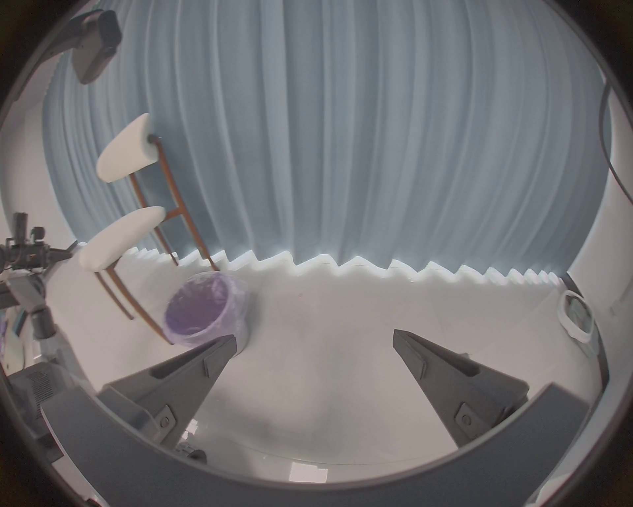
Q: What's the length of the vector from the surface at 228,284 to the surface at 312,365?
A: About 0.381 metres
Q: If I'm looking through this camera, how far away is the surface at 347,167?
A: About 0.548 metres
Q: How far into the scene is the surface at 435,329, counting from the camera?
A: About 0.572 metres
Q: From this vantage point, how far off is the surface at 259,159?
A: About 0.599 metres
Q: Give me the depth of the surface at 228,284.
A: About 0.485 metres
